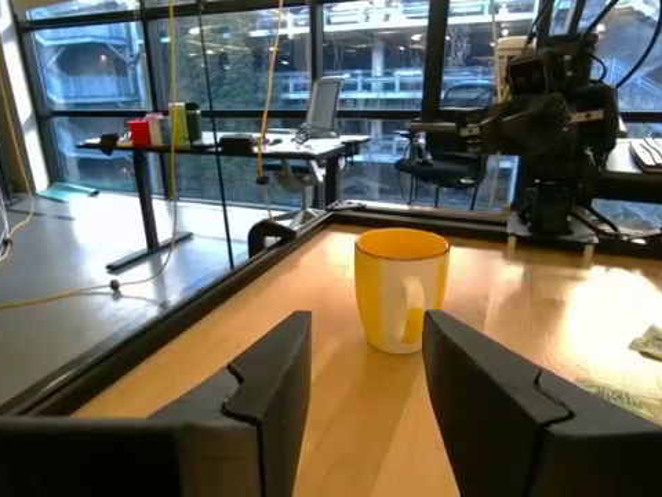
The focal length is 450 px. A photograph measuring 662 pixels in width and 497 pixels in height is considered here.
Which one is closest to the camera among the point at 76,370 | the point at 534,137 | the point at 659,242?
the point at 76,370

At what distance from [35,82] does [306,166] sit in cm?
323.5

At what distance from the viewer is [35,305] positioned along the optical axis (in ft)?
7.711

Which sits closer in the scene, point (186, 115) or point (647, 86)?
point (186, 115)

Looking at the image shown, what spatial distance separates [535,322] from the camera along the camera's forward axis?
0.488 meters

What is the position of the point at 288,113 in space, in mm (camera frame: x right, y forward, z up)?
(-318, 3328, 1002)

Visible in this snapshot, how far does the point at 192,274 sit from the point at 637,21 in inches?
112.37

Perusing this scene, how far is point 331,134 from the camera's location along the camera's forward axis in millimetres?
2654

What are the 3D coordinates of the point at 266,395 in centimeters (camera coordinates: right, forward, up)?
(-0.9, 6.4, -2.1)

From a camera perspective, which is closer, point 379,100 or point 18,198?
point 379,100

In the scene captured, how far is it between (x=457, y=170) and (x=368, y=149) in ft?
2.668

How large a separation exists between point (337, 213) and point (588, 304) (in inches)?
17.40

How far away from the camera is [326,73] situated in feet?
10.402

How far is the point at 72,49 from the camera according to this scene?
3.796 m

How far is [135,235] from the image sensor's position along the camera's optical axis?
3427mm

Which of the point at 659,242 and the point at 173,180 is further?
the point at 173,180

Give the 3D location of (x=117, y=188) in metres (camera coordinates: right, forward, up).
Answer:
(-2.029, 4.165, 0.571)

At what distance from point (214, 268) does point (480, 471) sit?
112.85 inches

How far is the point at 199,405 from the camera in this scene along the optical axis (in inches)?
2.39

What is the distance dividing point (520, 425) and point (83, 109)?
15.391ft

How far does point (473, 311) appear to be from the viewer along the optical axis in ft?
1.678

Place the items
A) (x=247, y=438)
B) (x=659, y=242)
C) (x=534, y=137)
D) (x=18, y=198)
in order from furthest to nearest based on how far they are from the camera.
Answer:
(x=18, y=198) > (x=659, y=242) > (x=534, y=137) > (x=247, y=438)

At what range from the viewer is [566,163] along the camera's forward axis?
25.61 inches
